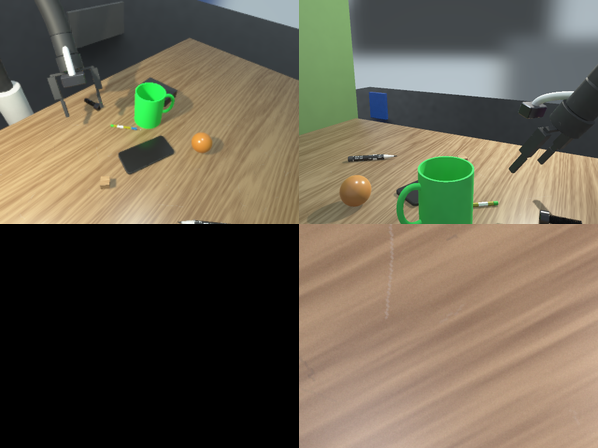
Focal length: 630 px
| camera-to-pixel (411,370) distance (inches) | 7 |
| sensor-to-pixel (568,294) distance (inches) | 7 |
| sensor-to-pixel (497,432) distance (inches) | 7 |
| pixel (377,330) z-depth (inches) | 7 |
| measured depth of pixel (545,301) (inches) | 7 |
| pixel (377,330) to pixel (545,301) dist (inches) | 2 |
